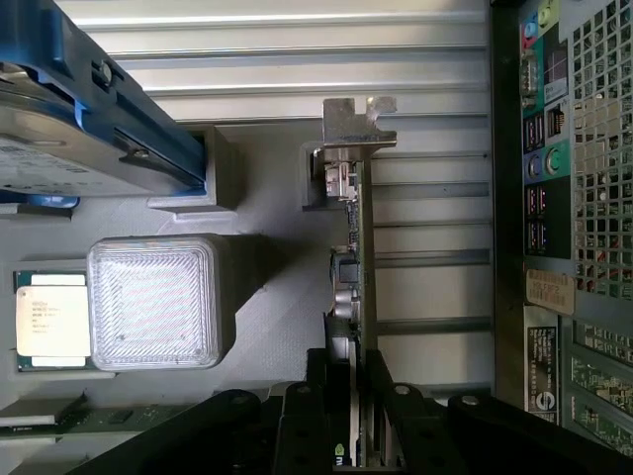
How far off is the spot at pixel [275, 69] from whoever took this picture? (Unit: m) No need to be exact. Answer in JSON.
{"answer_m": 0.22}
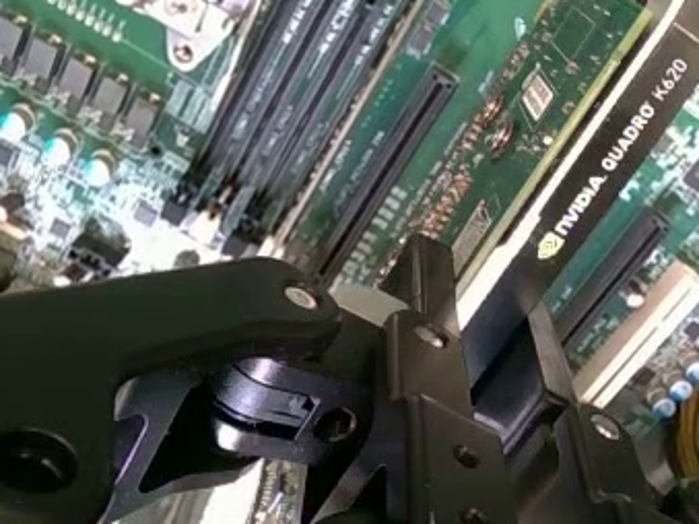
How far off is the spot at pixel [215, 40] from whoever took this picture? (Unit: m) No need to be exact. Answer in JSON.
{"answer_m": 0.24}
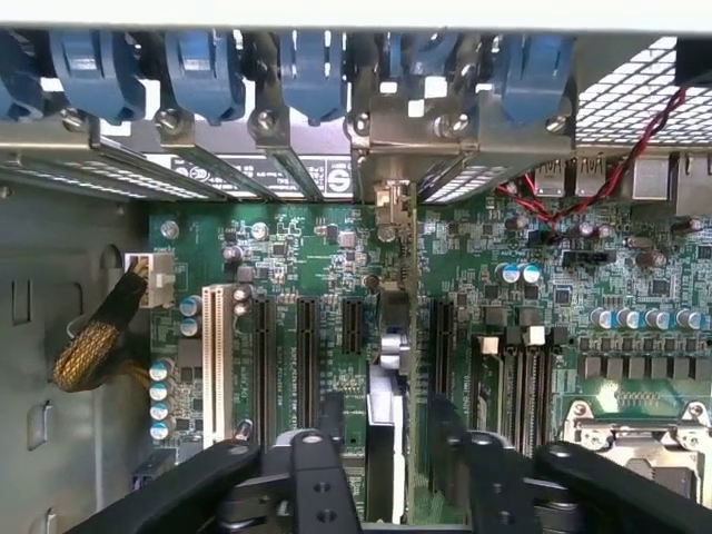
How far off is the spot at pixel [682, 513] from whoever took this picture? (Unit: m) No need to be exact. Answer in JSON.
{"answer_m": 0.08}
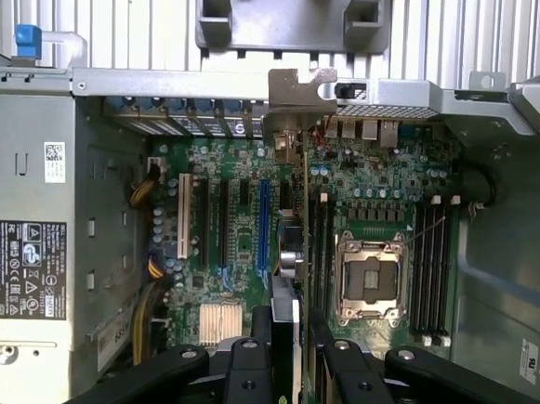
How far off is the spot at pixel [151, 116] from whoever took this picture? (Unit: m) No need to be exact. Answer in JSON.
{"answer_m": 0.27}
